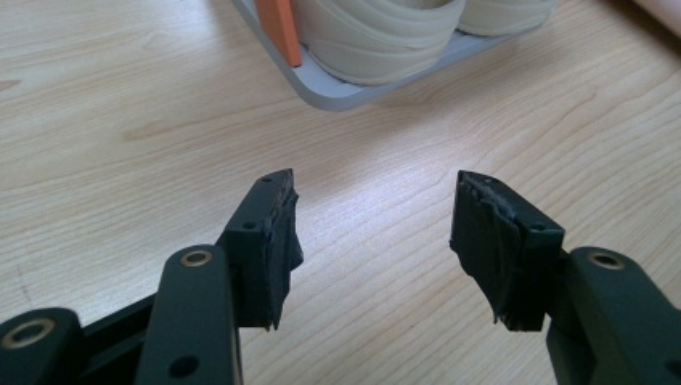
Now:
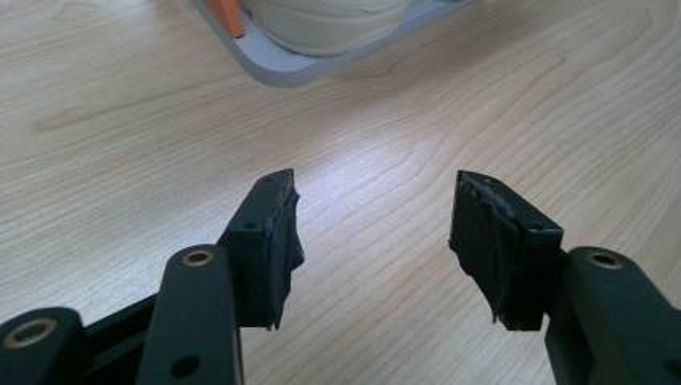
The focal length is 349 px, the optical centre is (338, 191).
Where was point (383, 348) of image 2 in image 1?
[414, 352]
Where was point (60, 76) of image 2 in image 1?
[146, 94]
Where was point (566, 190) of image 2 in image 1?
[595, 218]
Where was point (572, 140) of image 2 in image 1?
[602, 171]
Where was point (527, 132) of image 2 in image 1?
[557, 161]
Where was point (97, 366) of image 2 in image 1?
on the gripper
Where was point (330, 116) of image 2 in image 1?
[372, 138]
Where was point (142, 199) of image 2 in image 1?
[208, 202]
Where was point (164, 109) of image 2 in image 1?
[229, 126]
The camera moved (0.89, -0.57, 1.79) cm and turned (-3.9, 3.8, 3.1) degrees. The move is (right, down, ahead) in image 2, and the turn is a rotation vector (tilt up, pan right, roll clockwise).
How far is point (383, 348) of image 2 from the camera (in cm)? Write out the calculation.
In image 1: (414, 352)
Lens distortion: small
Corrected for the turn = (414, 352) rotated by (3.9, -3.8, -3.1) degrees = (396, 319)
Shift in y = 319 - 348 = -29 px
Pixels from centre = 319 - 191 = 128 px
Depth = (focal length · move down - pixels from centre · move ahead) / shift = (349 · (-0.57) - 128 · 1.79) / (-29) = (-198.93 - 229.12) / (-29) = -428.05 / (-29) = 14.8 cm
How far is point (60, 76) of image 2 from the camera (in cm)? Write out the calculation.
In image 1: (146, 94)
Lens distortion: small
Corrected for the turn = (146, 94) rotated by (3.9, -3.8, -3.1) degrees = (104, 75)
Shift in x = 104 - 60 = 44 px
Pixels from centre = 104 - 338 = -234 px
Depth = (focal length · move right - pixels from centre · move ahead) / shift = (349 · 0.89 - (-234) · 1.79) / 44 = (310.61 - (-418.86)) / 44 = 729.47 / 44 = 16.6 cm
